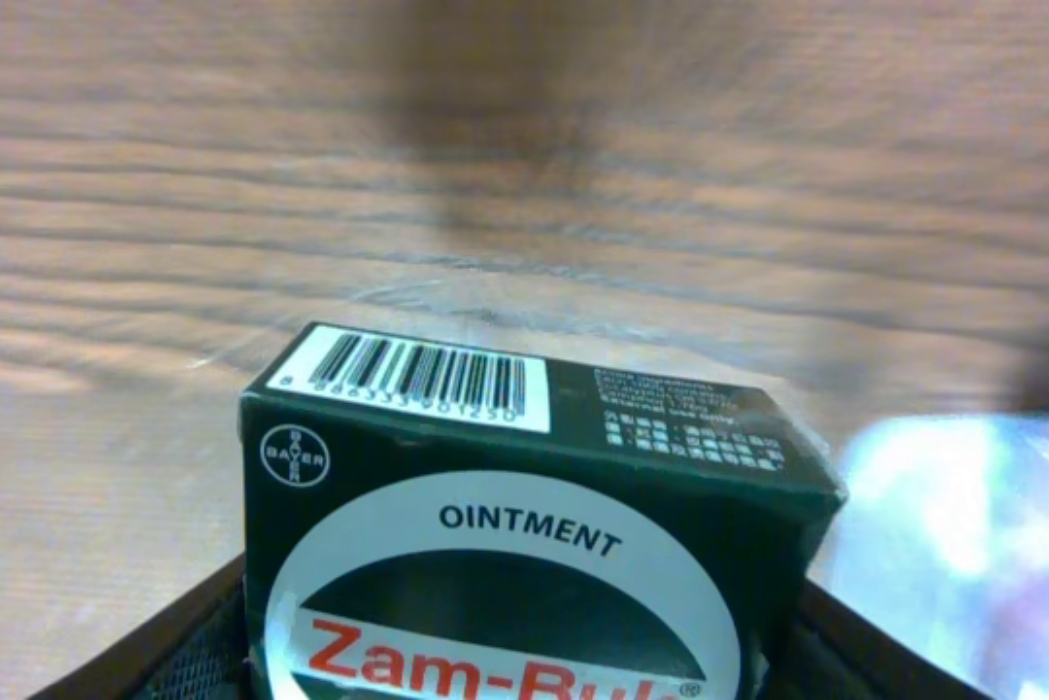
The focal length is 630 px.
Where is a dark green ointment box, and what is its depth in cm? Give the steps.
Location: (535, 524)
Endpoints: (247, 512), (834, 512)
Span in the image = 834 - 247 = 587 px
Actual span ~ 6.0 cm
Depth = focal length * actual span / span in the image = 630 * 6.0 / 587 = 6.4 cm
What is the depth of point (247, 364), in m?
0.198
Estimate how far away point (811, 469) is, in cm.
6.5
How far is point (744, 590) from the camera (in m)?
0.066
